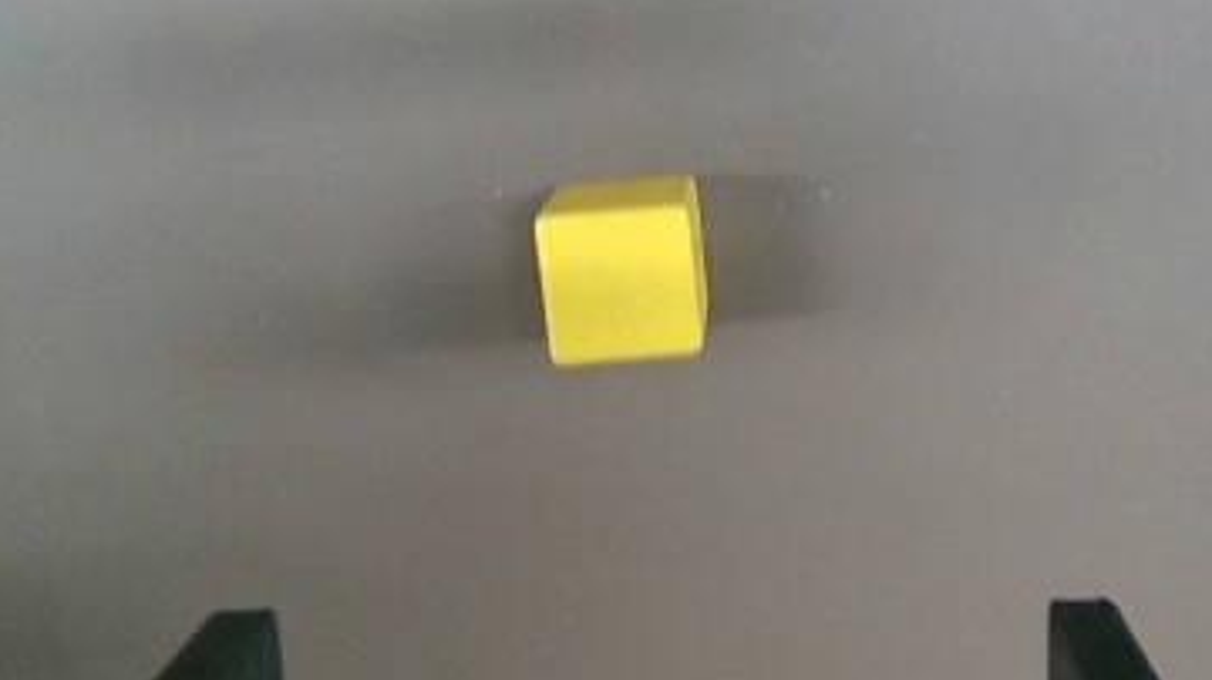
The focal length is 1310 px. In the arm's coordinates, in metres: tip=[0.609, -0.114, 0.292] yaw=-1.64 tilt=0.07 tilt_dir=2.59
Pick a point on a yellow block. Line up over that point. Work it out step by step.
Yellow block: pixel (621, 250)
Where the gripper would land: (741, 171)
Offset right in the picture ~ -0.038 m
Offset up in the picture ~ -0.018 m
Picture right, in the arm's axes = (cos(yaw), sin(yaw)) = (cos(-1.64), sin(-1.64)) = (-0.069, -0.998)
Picture up, in the arm's axes = (-sin(yaw), cos(yaw)) = (0.998, -0.069)
Move = offset right * picture right + offset up * picture up = -0.038 * (-0.069, -0.998) + (-0.018) * (0.998, -0.069) = (-0.015, 0.039) m
New position = tip + move = (0.609, -0.114) + (-0.015, 0.039) = (0.594, -0.075) m
Distance to move = sqrt((-0.015)**2 + 0.039**2) = 0.042 m
Already lined up (within 0.02 m)? 0.042 >= 0.02, so no
